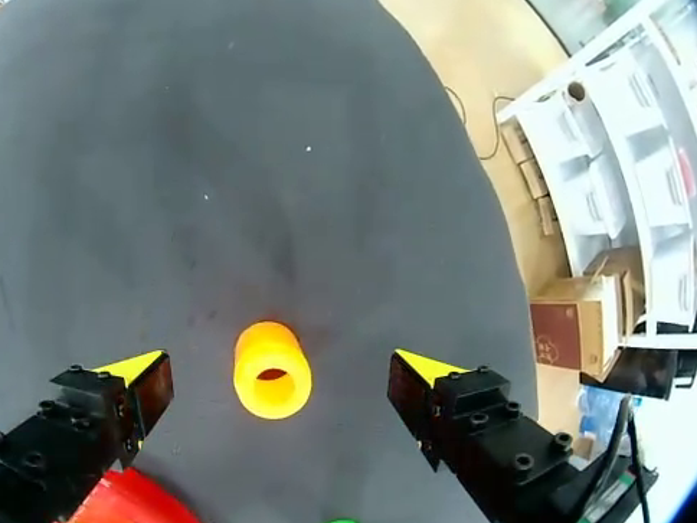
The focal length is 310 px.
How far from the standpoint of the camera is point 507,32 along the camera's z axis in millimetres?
1385

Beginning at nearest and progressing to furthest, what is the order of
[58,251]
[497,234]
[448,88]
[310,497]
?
[58,251], [310,497], [497,234], [448,88]

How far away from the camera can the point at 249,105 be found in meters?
0.14

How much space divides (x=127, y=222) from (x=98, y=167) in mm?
40

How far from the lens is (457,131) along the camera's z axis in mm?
178

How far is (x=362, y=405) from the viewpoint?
15.3 cm

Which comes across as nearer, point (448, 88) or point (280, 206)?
point (280, 206)

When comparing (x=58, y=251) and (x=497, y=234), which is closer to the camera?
(x=58, y=251)

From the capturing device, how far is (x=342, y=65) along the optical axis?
6.33 inches

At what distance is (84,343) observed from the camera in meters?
0.11

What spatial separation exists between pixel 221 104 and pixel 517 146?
145.4 centimetres

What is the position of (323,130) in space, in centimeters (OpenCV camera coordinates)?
(-1.2, -7.1, 15.4)

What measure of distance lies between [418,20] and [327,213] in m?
1.60

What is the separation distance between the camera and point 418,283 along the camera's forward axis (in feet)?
0.54

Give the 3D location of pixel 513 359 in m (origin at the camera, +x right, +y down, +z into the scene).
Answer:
(0.117, 0.067, 0.182)

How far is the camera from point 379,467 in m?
0.15

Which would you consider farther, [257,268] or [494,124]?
[494,124]

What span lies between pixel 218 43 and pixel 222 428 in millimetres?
226

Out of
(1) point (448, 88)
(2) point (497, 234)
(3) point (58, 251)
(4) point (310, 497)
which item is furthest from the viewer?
(1) point (448, 88)

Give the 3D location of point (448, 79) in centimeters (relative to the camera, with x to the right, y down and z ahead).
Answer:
(49.3, -80.3, 115.9)

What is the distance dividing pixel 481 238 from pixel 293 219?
11.5 cm

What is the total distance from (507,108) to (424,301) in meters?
1.41

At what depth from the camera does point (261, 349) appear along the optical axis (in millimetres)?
105
